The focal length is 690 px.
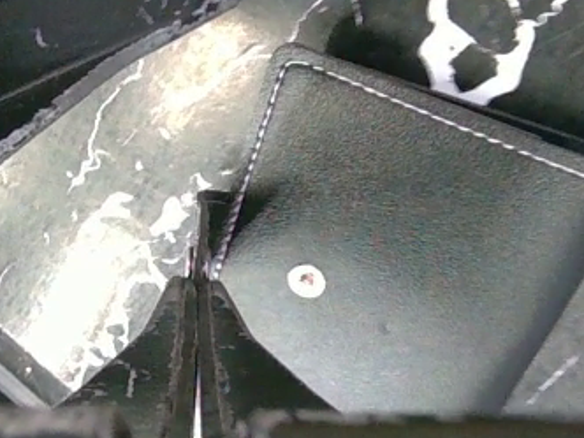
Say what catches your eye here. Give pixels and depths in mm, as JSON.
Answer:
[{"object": "card holder", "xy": [412, 255], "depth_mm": 163}]

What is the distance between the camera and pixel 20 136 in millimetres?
109

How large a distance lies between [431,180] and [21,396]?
0.607ft

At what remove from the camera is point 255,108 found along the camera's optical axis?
6.94 inches

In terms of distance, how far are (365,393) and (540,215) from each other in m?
0.062

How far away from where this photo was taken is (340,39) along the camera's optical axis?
16.4 centimetres

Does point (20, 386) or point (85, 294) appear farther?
point (20, 386)

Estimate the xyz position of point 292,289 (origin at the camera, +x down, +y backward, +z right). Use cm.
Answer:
(1.8, -17.4, 0.0)

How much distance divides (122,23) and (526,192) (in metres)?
0.090

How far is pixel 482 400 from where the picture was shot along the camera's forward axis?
0.572ft

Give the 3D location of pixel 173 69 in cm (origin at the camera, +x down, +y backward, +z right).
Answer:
(-4.0, -18.1, -3.2)

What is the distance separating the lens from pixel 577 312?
0.171 m

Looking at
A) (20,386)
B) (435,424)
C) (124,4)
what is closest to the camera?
(435,424)

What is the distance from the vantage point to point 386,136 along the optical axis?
15.6 centimetres

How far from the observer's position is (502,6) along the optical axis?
0.150m

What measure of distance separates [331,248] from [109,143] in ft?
0.245

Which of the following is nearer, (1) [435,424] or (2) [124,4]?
(1) [435,424]

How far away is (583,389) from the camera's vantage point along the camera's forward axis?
0.583 ft
